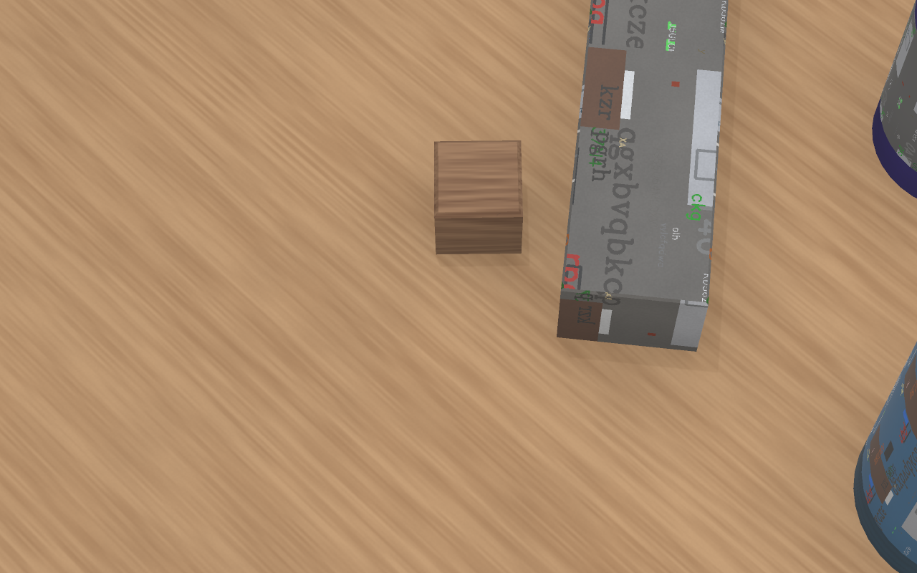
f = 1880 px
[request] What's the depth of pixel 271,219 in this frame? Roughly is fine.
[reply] Approximately 653 mm.
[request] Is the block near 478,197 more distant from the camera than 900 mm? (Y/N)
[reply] N.
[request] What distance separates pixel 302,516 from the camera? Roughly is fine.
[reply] Approximately 605 mm.
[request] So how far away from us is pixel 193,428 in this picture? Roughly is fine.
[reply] Approximately 619 mm.
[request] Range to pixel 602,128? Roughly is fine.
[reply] Approximately 625 mm.
